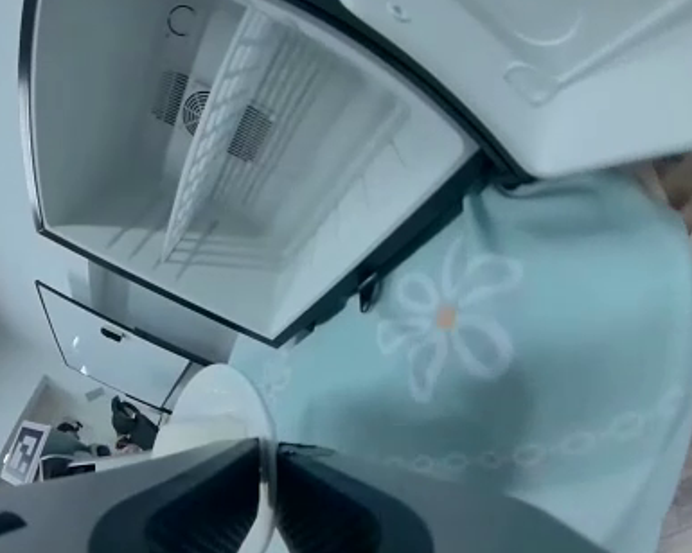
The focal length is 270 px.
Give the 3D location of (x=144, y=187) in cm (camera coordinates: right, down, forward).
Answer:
(-35.9, -17.9, 40.3)

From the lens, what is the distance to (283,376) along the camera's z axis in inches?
16.83

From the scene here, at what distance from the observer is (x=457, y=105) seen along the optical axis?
165 mm

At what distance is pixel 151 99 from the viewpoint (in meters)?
0.33

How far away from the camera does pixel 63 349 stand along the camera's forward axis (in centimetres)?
114.9

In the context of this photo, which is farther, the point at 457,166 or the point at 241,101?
the point at 241,101

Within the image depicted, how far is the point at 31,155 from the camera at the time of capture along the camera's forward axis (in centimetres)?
17.3

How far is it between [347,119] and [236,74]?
0.624 feet

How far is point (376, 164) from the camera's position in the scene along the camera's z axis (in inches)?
14.59

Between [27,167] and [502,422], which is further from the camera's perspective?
[27,167]

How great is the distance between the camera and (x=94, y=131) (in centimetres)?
25.9

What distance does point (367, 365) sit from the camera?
0.28 meters

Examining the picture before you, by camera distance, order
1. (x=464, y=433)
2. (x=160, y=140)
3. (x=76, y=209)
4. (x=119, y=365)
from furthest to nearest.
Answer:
1. (x=119, y=365)
2. (x=160, y=140)
3. (x=76, y=209)
4. (x=464, y=433)

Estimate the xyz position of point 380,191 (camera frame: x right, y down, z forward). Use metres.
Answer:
(0.042, -0.100, 0.325)

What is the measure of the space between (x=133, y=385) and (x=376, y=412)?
1958 millimetres

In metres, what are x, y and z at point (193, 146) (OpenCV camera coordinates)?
(-0.154, -0.146, 0.247)

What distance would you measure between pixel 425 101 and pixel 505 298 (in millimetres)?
152

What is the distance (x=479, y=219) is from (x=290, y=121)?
30.6 cm

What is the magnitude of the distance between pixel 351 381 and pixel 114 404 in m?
1.38

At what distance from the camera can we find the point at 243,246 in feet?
1.58

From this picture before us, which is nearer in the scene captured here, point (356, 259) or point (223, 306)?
point (356, 259)

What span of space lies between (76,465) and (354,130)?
1.690 ft

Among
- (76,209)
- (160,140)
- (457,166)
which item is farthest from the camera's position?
(160,140)
